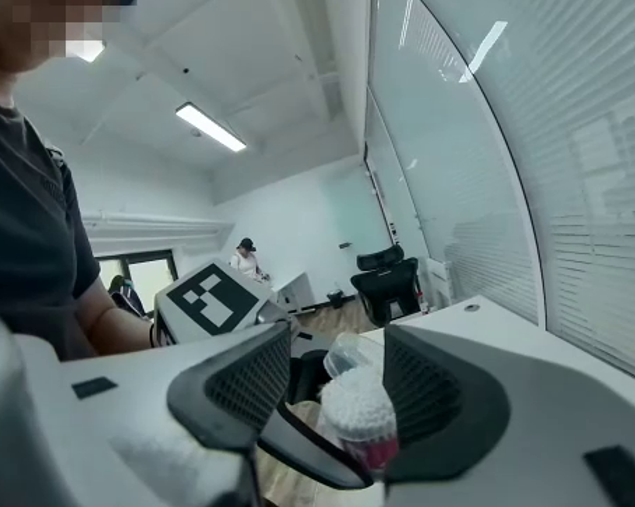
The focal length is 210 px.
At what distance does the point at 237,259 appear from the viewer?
8.972 feet

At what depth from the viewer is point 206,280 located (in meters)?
0.160

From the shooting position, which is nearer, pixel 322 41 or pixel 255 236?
pixel 322 41

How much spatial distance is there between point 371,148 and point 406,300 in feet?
5.769

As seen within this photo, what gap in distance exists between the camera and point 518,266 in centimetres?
50.3

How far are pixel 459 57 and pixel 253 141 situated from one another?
3749 millimetres

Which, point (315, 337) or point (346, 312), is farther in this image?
point (346, 312)

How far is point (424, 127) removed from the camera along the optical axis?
816 mm

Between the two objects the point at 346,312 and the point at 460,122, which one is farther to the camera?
the point at 346,312

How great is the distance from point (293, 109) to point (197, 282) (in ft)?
11.829

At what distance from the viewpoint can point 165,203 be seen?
2906mm

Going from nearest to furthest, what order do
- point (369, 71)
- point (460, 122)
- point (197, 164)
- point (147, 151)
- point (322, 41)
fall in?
point (460, 122)
point (369, 71)
point (322, 41)
point (147, 151)
point (197, 164)

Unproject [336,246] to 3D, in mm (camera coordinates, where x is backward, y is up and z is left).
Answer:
(-3494, 110, -309)

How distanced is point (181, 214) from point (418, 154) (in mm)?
3554

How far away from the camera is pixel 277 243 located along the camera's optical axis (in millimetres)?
3696

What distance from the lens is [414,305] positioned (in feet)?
5.072

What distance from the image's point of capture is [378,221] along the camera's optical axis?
3323mm

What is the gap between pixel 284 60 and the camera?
1.889 meters

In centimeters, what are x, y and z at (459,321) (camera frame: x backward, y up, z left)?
(-70.1, -28.0, -52.8)

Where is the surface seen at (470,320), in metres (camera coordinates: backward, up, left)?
(-0.673, -0.272, -0.560)

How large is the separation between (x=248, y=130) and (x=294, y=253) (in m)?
2.251

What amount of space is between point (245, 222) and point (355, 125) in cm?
254.8

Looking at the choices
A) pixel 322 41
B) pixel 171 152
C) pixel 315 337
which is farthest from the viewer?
pixel 171 152
